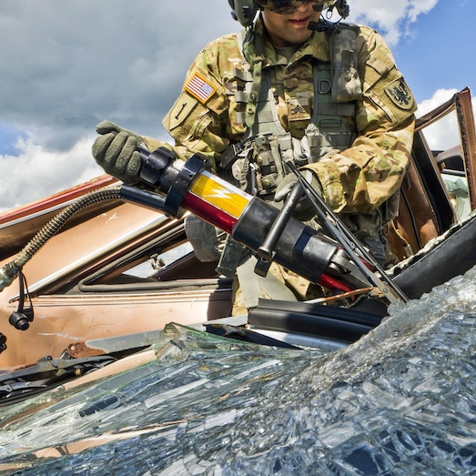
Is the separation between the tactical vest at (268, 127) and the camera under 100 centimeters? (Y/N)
N
